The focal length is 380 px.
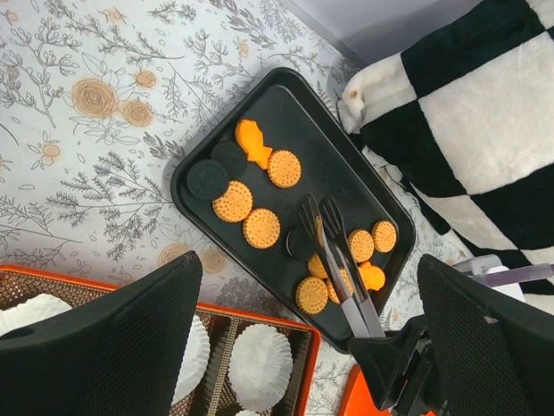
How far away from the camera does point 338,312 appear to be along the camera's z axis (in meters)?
0.529

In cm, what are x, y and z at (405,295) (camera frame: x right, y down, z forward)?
(21.1, 14.4, 60.8)

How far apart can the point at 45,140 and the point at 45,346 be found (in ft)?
1.175

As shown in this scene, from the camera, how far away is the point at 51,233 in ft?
1.201

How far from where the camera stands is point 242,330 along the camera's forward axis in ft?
1.423

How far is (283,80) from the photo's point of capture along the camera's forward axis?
502mm

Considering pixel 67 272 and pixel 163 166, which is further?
pixel 163 166

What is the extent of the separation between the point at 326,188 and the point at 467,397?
1.467ft

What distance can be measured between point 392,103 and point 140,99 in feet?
1.001

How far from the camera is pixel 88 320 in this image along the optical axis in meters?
0.086

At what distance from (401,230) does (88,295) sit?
0.442 metres

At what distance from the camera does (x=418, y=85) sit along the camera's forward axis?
0.466 m

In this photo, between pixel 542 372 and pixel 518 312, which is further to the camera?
pixel 518 312

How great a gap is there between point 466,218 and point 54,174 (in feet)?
1.696

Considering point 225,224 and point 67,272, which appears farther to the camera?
point 225,224

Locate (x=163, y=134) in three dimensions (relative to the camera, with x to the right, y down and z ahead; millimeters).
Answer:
(-120, -79, 426)

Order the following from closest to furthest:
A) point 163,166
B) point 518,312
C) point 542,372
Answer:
point 542,372 → point 518,312 → point 163,166

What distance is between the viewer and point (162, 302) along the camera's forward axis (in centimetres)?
11.3

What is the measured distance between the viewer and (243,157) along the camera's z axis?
0.458 m

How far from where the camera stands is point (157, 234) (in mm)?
414

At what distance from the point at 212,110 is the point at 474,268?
330mm

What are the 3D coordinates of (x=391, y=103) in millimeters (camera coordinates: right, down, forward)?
(152, -139, 494)

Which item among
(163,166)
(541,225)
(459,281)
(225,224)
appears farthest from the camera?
(541,225)
